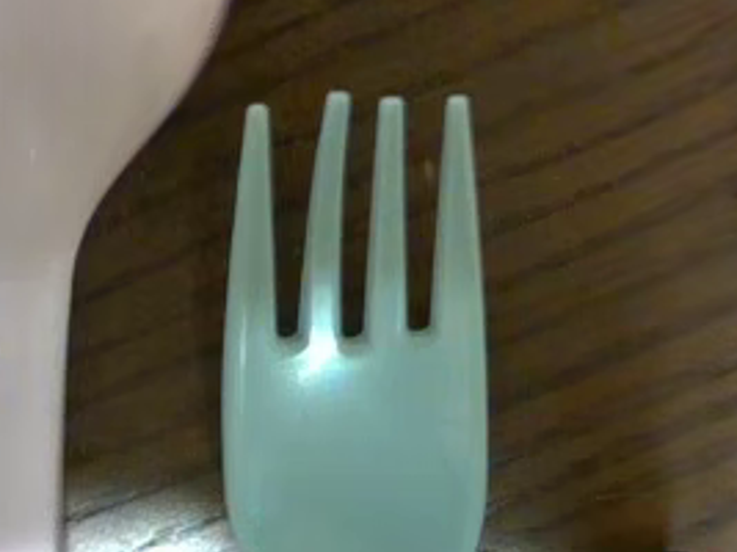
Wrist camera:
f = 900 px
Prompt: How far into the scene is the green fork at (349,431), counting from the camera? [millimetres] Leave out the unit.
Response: 87

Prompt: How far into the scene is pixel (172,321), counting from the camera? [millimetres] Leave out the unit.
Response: 87

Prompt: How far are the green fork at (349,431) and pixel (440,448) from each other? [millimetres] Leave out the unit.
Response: 9

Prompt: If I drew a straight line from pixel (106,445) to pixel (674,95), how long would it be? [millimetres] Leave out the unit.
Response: 65

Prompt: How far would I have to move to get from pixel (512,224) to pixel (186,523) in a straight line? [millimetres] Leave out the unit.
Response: 45

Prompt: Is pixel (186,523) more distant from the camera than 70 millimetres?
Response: yes

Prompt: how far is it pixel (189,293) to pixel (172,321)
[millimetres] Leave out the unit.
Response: 3

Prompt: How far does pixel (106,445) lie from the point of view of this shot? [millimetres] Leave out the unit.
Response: 90

